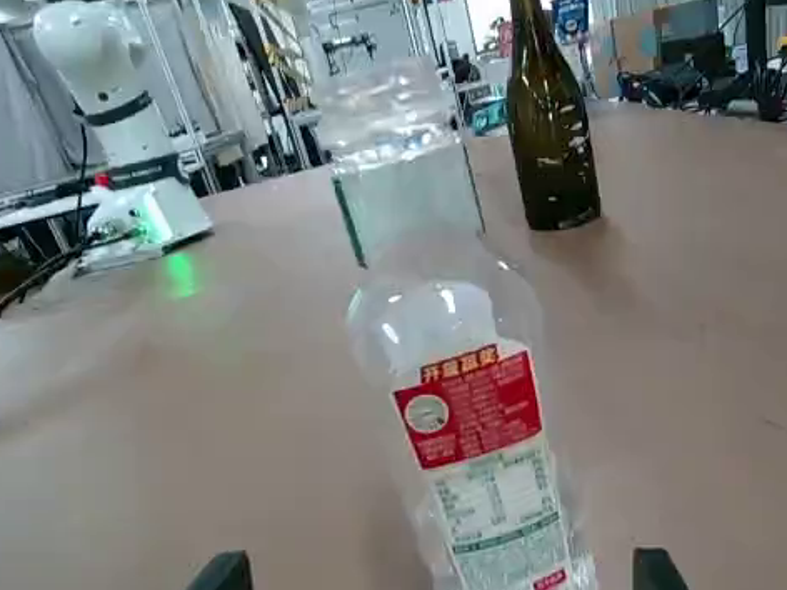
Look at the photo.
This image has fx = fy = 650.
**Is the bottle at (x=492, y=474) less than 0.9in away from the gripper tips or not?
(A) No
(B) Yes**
A

